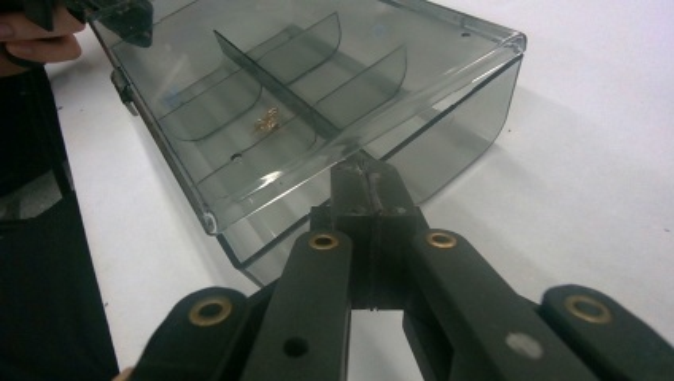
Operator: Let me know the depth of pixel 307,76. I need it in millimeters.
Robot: Roughly 215 millimeters from the viewpoint.
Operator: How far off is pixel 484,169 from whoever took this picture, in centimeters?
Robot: About 15.1 centimeters from the camera.
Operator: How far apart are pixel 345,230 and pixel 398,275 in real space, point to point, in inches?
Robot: 0.6 inches
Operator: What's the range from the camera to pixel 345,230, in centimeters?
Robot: 8.0 centimeters or so.
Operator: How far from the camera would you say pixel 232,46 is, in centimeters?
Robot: Somewhere near 21.7 centimeters.
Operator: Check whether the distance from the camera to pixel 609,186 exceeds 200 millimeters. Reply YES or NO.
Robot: NO.
